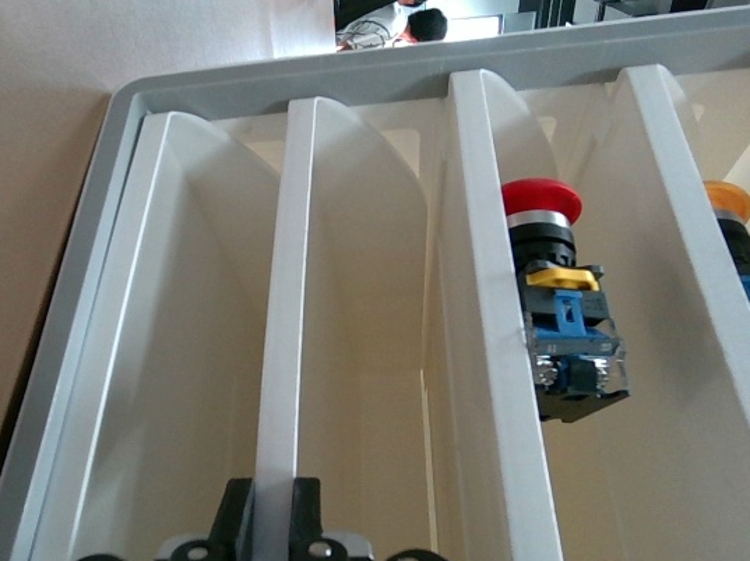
| the red-capped button at (x=555, y=300) to the drawer at (x=280, y=314) straight line | 8.6 cm. |
| grip width for the red-capped button | 2.7 cm. |
| the red-capped button length | 8.0 cm. |
| measured depth of the red-capped button | 16.6 cm. |
